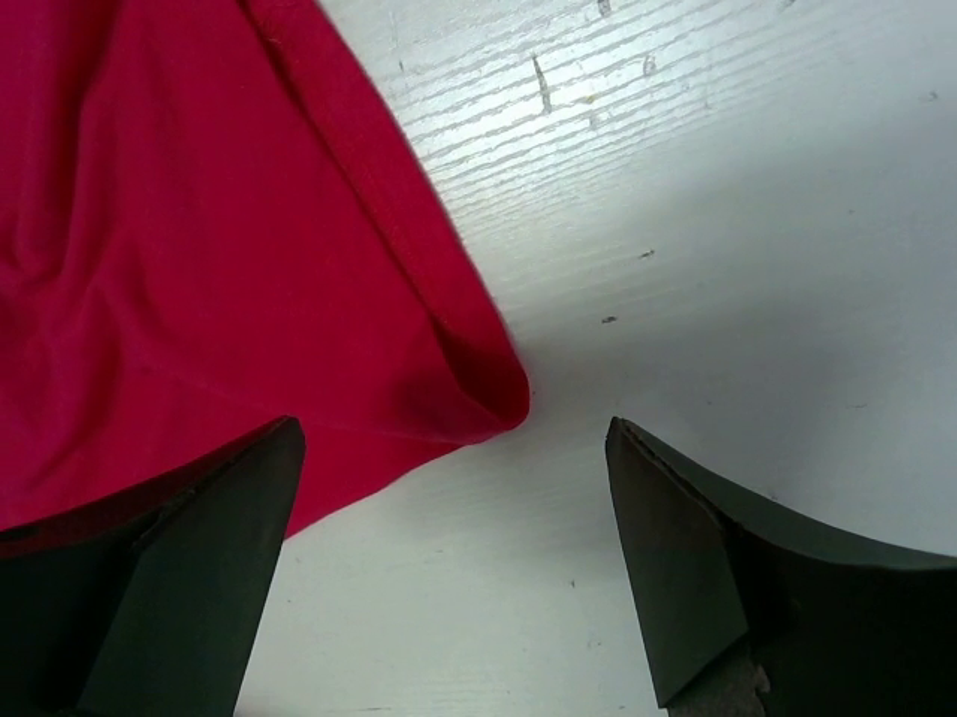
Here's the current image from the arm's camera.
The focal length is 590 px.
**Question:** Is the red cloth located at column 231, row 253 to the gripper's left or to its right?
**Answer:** Looks like left.

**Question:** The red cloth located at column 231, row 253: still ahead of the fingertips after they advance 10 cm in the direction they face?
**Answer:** No

